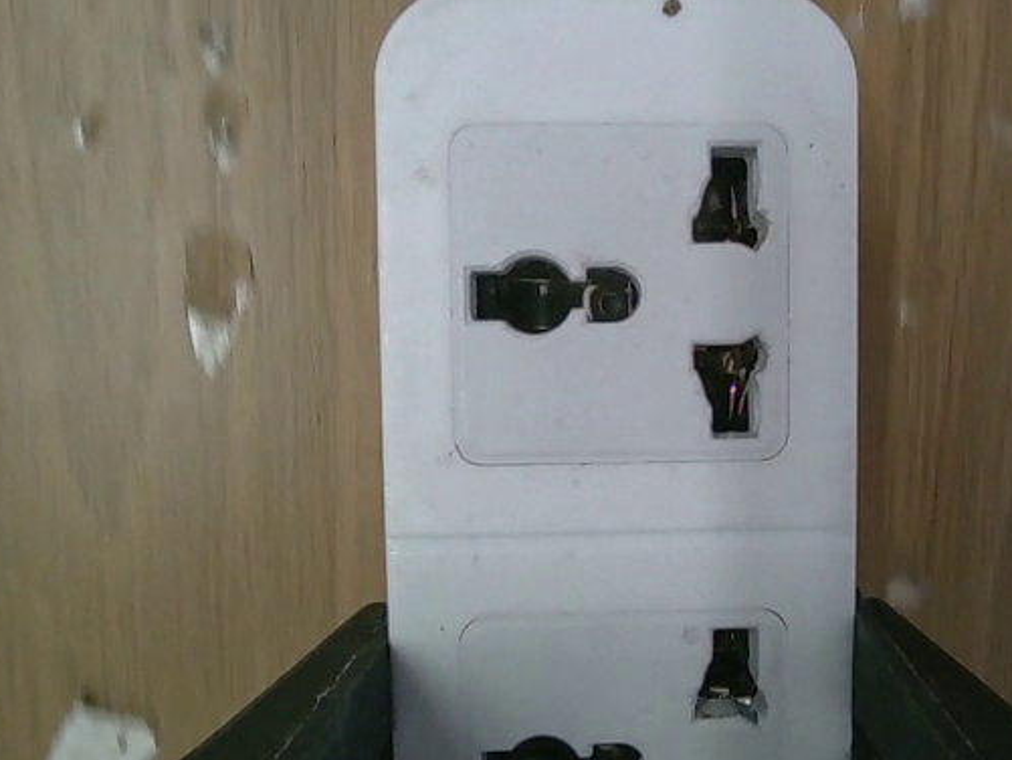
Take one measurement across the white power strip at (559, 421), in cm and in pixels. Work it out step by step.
True span ≈ 4.9 cm
Opposite edges: (384, 421), (855, 421)
Span in the image = 855 - 384 = 471 px
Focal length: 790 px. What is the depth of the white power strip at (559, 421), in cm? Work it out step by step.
Depth = focal length × true span / span in the image = 790 × 4.9 / 471 = 8.2 cm
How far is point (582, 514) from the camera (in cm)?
8.2
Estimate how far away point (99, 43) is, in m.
0.102
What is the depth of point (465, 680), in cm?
8.2
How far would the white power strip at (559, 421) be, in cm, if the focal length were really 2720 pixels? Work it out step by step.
Depth = focal length × true span / span in the image = 2720 × 4.9 / 471 = 28.3 cm
